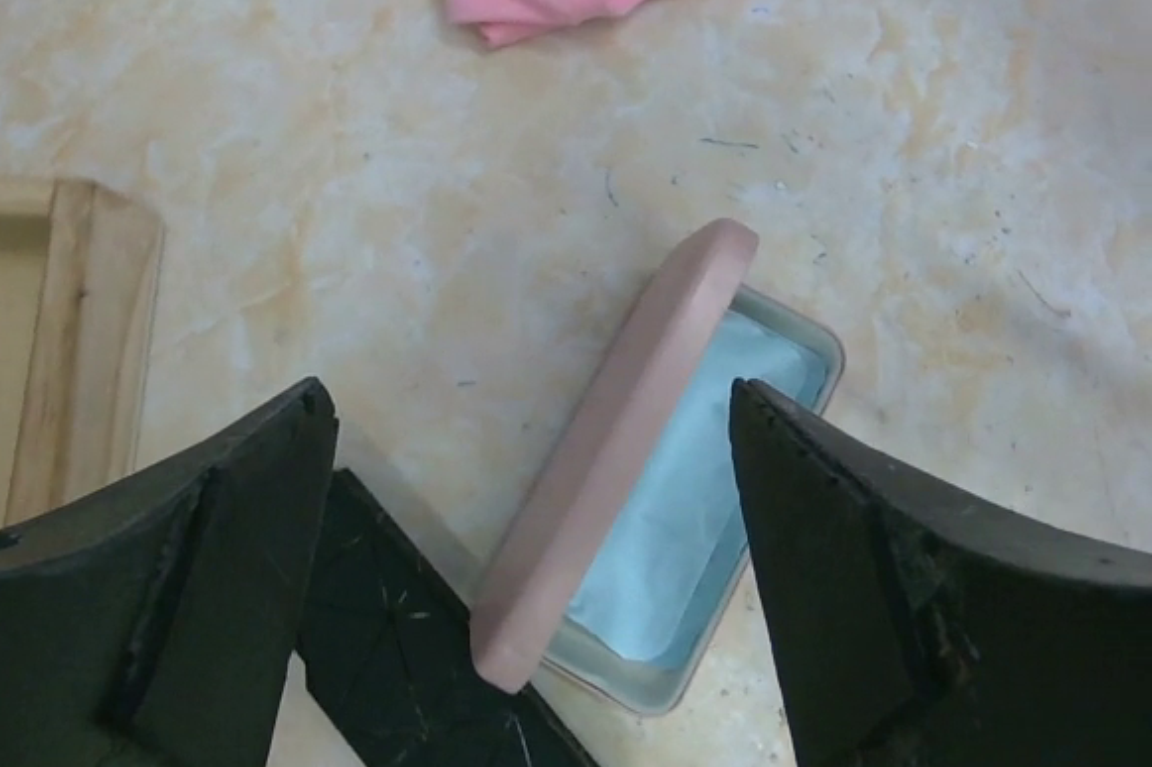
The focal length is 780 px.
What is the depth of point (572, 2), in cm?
32.2
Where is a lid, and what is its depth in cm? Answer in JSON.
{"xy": [554, 538], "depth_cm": 22.5}
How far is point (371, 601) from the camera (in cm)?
26.9
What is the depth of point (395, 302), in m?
0.329
